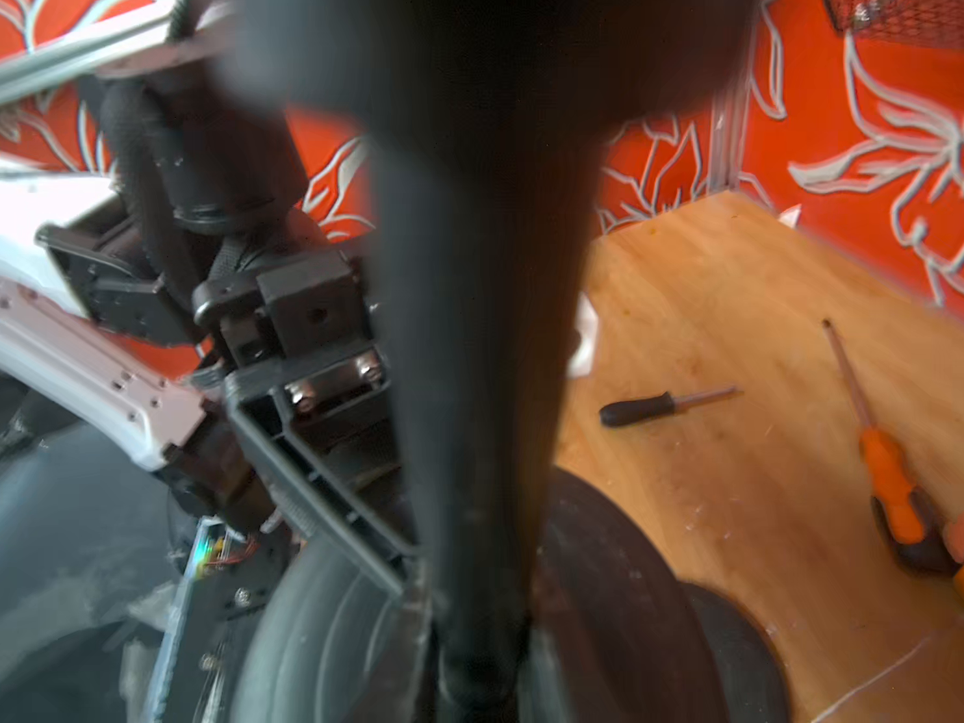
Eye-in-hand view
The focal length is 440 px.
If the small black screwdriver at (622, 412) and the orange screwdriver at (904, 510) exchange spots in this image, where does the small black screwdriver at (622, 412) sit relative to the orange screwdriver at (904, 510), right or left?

right

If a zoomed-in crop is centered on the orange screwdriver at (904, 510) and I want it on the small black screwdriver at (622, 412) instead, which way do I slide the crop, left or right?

left

